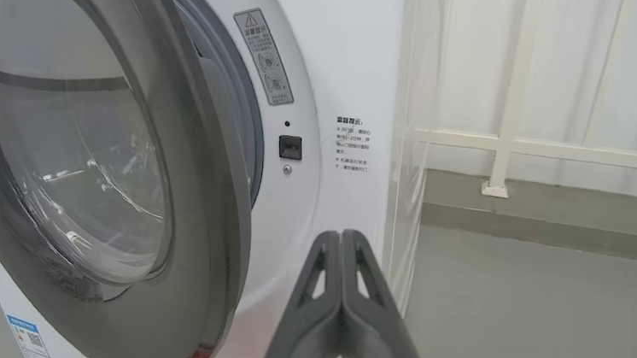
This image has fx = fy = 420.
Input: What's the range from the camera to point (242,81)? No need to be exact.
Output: 38 cm
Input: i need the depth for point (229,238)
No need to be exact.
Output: 28 cm
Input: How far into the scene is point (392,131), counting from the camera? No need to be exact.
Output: 33 cm
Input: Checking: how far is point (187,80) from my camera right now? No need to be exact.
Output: 24 cm
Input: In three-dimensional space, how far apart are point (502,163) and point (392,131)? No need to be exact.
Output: 86 cm
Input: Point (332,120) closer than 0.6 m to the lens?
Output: Yes
